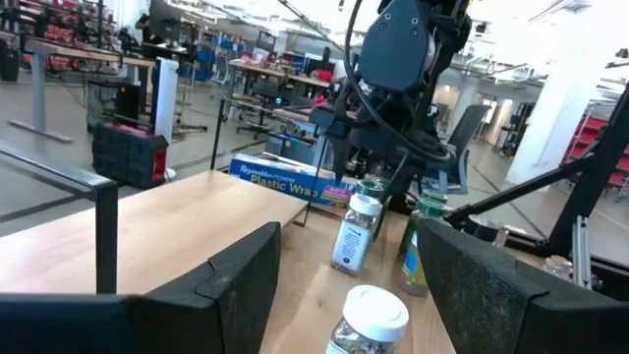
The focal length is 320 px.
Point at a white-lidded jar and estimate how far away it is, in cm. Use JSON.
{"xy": [368, 332], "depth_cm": 20.9}
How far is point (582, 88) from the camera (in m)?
3.53
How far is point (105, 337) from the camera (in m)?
0.04
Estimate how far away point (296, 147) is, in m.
2.68
